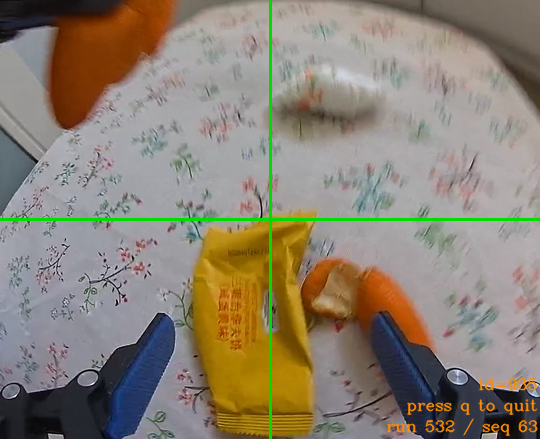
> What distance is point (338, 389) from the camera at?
around 144 millimetres
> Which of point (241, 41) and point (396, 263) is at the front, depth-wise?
point (396, 263)
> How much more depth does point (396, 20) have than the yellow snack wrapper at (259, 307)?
around 130 millimetres
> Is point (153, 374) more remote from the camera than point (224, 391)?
no
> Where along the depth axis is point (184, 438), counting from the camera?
around 144 millimetres
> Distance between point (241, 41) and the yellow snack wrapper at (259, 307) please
around 309 millimetres
